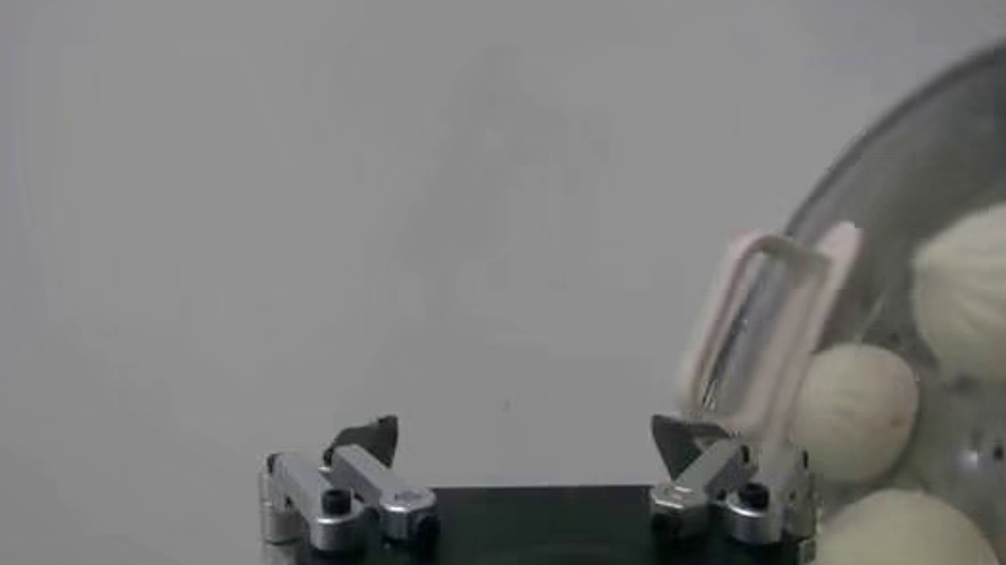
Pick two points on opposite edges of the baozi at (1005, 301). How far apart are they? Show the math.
Actual size ≈ 7.7 cm
Edges: (1005, 203), (1005, 382)
Size in the image = 382 - 203 = 179 px
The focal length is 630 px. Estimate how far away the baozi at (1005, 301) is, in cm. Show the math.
Distance = focal length × actual size / size in the image = 630 × 7.7 / 179 = 27.1 cm
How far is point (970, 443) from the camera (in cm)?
27.4
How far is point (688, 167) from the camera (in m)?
0.615
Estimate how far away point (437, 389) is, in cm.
59.4
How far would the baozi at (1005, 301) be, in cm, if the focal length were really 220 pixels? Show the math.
Distance = focal length × actual size / size in the image = 220 × 7.7 / 179 = 9.5 cm
